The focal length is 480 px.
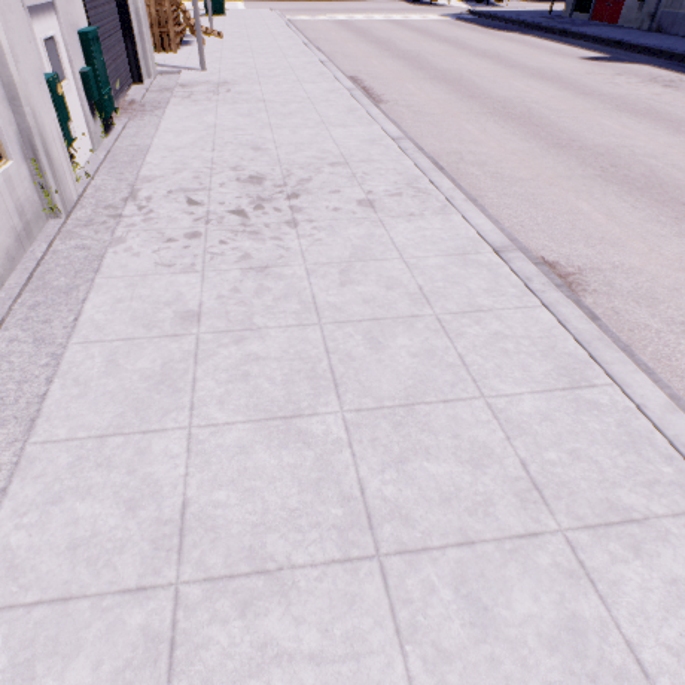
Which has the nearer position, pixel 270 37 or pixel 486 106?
pixel 486 106

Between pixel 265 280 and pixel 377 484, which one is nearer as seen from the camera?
pixel 377 484

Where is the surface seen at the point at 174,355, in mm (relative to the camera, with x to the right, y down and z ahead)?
(-1614, 122, 4476)

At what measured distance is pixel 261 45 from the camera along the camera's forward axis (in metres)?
21.1

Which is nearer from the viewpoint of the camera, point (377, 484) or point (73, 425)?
point (377, 484)

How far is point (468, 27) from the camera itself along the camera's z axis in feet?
101

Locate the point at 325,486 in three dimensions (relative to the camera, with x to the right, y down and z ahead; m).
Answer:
(-0.13, 1.04, 3.44)

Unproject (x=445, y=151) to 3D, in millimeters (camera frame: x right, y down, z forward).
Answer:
(2227, -4179, 10530)

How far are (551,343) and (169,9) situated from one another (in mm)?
20565

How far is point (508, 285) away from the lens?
18.7ft

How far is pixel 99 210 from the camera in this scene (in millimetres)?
7303

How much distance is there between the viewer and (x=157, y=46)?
18.6m

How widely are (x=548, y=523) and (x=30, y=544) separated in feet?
11.2

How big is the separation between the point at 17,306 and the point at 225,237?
8.62ft

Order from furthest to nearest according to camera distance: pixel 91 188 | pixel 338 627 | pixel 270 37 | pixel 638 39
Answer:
pixel 638 39 > pixel 270 37 > pixel 91 188 > pixel 338 627

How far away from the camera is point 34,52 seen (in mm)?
6310

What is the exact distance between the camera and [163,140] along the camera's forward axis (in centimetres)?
974

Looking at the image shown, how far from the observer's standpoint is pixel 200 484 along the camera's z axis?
3.39 metres

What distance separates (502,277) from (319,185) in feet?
12.1

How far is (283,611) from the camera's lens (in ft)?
9.07

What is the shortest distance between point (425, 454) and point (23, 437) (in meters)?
3.28

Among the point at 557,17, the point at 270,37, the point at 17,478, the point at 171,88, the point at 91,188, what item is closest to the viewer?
the point at 17,478

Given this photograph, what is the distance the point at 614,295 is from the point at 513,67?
1684cm
